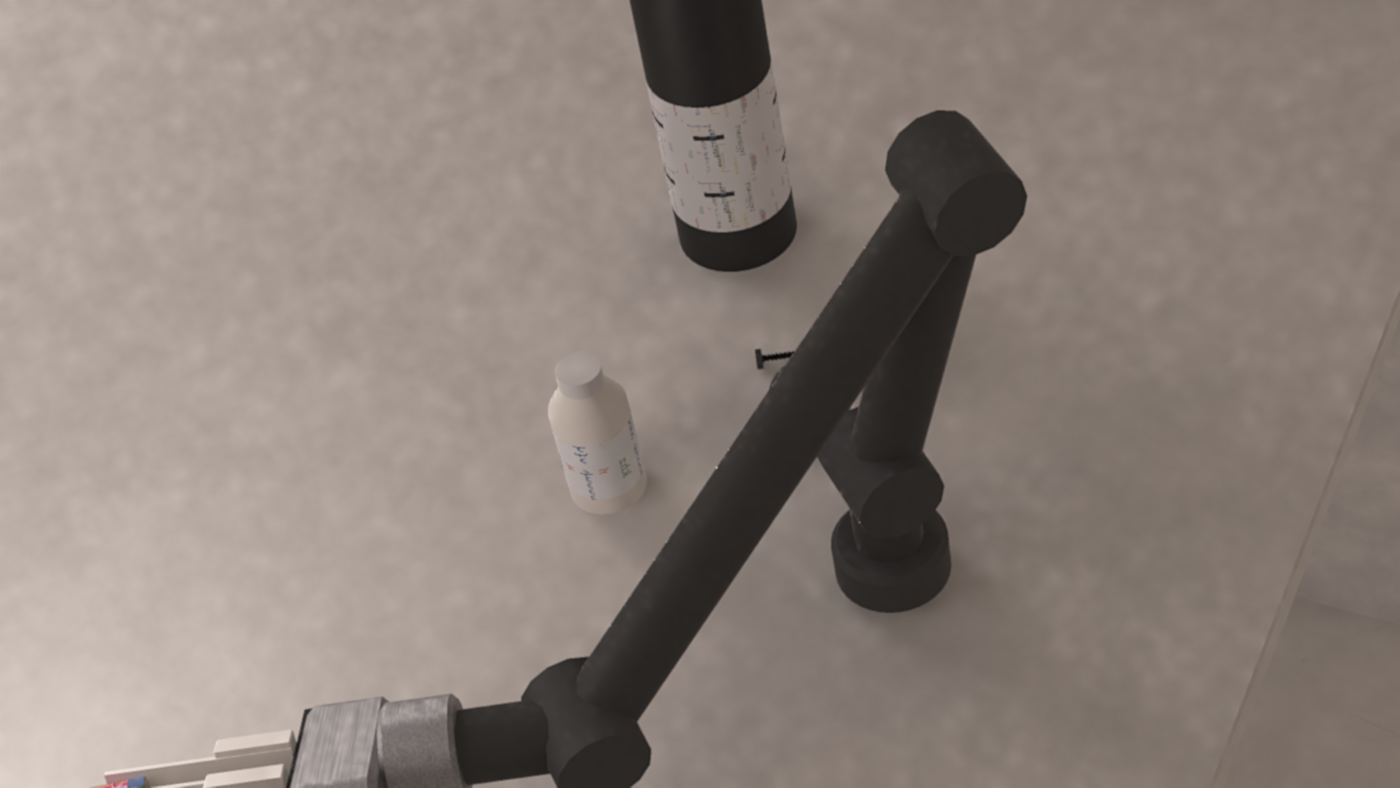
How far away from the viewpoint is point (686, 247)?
1.723m

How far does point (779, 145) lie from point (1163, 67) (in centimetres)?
33.5

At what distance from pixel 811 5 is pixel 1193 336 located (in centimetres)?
48.3

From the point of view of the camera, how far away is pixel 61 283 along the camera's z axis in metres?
1.814

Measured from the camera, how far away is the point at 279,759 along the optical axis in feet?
4.418

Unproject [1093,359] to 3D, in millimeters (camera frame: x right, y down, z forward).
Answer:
(267, -23, 1603)

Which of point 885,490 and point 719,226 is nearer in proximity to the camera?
point 885,490

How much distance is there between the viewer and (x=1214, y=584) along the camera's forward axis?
1.458 metres

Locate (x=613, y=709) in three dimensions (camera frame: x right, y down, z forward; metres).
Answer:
(-0.048, 0.175, 1.309)

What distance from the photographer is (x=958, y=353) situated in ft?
5.331

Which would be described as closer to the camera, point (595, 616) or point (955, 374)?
point (595, 616)

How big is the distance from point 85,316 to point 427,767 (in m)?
0.631

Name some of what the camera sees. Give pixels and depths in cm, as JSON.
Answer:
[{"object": "bottle", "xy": [595, 436], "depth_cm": 151.6}]

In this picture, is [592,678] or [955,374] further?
[955,374]

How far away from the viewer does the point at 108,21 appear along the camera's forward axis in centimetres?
204.5

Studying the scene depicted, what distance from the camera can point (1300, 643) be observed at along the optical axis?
7.940 feet

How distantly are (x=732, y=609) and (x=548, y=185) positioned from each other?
45.0 cm

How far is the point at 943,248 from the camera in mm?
1285
